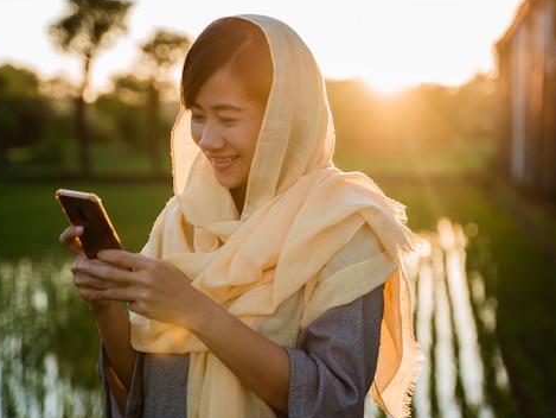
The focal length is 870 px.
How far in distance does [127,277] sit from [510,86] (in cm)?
1750

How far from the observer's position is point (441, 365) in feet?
16.2

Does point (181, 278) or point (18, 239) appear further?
point (18, 239)

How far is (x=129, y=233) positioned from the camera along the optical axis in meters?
11.2

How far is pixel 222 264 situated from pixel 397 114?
4260 centimetres

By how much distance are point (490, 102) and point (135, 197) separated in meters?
42.9

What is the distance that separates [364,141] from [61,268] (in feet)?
109

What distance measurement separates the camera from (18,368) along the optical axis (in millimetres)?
4842

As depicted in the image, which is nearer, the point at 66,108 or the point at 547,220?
the point at 547,220

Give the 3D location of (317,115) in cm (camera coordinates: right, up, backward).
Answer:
(7, 17, -158)

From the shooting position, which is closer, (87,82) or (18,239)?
(18,239)

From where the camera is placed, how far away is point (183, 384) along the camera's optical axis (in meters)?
1.57

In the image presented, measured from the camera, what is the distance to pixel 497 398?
4075 mm

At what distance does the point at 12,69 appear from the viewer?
21799mm

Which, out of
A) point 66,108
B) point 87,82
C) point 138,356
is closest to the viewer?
point 138,356

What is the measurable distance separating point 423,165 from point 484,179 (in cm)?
839

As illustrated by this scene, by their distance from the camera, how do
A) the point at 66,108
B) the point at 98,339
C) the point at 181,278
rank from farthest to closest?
the point at 66,108, the point at 98,339, the point at 181,278

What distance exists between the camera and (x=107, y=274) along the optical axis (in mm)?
1351

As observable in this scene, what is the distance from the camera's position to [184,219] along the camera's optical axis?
1.72m

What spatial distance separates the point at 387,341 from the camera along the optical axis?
1.74 m

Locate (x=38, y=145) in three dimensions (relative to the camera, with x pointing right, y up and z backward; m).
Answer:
(-8.35, 2.21, -30.21)

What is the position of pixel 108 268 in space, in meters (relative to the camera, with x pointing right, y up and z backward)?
(-0.26, -0.09, -1.35)

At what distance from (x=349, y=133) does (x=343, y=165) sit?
1366 cm
